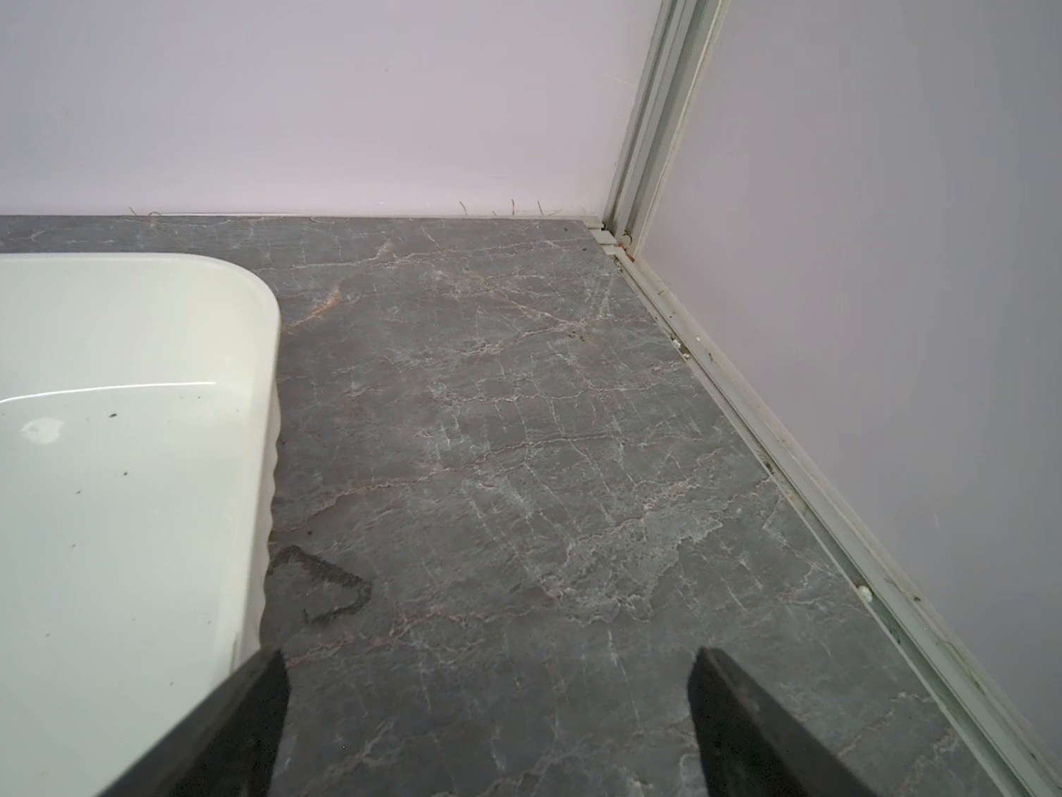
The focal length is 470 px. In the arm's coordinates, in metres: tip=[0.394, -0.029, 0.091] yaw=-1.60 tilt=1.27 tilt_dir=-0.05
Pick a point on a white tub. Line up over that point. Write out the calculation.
White tub: at (40, 402)
Going straight down, the gripper lands at: (461, 771)
Error right in the picture ~ -0.196 m
Error up in the picture ~ 0.124 m
Picture right, in the arm's axes = (cos(yaw), sin(yaw)) = (cos(-1.60), sin(-1.60)) = (-0.029, -1.000)
Picture up, in the arm's axes = (-sin(yaw), cos(yaw)) = (1.000, -0.029)
Move = error right * picture right + error up * picture up = -0.196 * (-0.029, -1.000) + 0.124 * (1.000, -0.029) = (0.130, 0.192) m
Target = tip + move = (0.394, -0.029) + (0.130, 0.192) = (0.524, 0.163) m
Length of the move = sqrt(0.130**2 + 0.192**2) = 0.232 m
Lined up before moving (within 0.02 m)? 0.232 >= 0.02, so no
